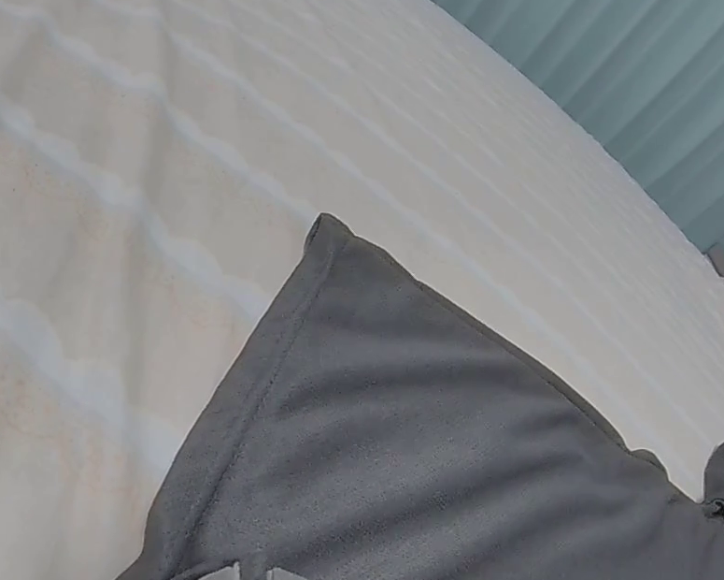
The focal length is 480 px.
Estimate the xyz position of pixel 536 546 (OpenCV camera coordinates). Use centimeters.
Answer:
(8.5, 11.5, 20.7)

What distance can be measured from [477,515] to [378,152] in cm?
25.6

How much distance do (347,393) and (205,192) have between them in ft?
0.380

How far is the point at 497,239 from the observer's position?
392mm

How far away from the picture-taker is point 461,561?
0.176 metres

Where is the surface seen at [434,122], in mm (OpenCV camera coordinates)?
(75, -166, 481)

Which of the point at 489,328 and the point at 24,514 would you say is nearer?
the point at 24,514

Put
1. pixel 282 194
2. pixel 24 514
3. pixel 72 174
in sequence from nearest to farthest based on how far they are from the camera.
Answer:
pixel 24 514, pixel 72 174, pixel 282 194

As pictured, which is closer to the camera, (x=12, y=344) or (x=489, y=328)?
(x=12, y=344)

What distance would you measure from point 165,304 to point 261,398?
0.167 ft

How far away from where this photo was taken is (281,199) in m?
0.254

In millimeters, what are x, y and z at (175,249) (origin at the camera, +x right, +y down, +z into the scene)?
(-77, -18, 191)

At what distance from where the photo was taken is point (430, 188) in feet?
1.225

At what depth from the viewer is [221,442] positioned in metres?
0.149

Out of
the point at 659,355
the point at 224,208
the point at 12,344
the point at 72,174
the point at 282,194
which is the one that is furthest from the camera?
the point at 659,355

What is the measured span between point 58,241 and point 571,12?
5.277 ft

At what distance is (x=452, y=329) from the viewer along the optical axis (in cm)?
26.1

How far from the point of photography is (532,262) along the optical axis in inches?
16.07

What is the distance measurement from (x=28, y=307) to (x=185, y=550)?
3.73 inches

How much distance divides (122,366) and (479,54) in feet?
3.260

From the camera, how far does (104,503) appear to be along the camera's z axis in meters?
0.117

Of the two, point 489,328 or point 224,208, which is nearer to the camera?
point 224,208

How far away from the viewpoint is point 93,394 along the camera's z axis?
0.440ft
